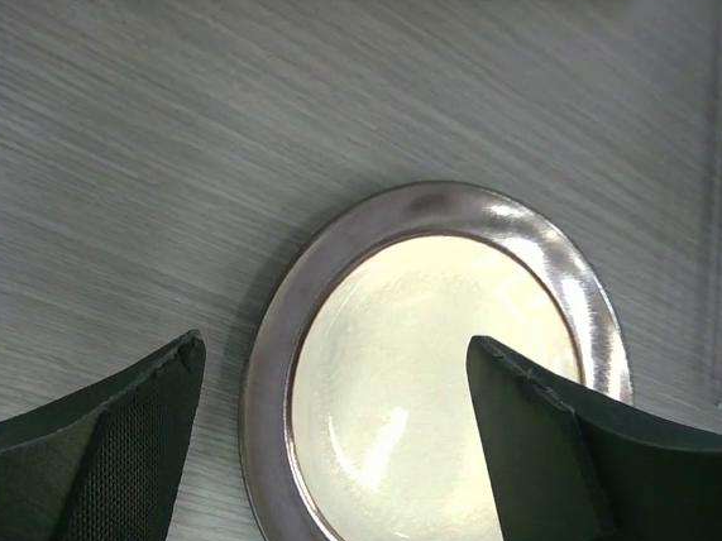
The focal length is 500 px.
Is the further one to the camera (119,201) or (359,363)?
(359,363)

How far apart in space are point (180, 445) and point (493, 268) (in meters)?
0.20

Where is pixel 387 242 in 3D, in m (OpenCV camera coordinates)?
(0.013, -0.014, 0.247)

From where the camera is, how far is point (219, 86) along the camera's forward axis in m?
0.24

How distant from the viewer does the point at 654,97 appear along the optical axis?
1.212ft

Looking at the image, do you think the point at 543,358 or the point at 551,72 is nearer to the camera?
the point at 543,358

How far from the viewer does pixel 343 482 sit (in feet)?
0.77

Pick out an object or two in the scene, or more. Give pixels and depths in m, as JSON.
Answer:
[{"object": "grey table", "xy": [137, 171], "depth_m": 0.223}]

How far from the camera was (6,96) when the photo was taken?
20.6cm

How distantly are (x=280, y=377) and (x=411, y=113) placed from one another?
0.541 feet

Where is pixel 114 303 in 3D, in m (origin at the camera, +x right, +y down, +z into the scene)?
(-0.107, 0.015, 0.213)

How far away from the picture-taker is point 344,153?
26.5cm

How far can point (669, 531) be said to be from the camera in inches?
2.46

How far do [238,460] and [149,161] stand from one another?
0.14 meters

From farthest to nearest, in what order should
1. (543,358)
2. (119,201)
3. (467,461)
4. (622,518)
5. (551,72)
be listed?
(551,72)
(543,358)
(467,461)
(119,201)
(622,518)

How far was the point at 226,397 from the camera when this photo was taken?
0.23 meters

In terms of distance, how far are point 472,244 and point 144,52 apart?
186 millimetres

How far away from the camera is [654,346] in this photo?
33.9 cm
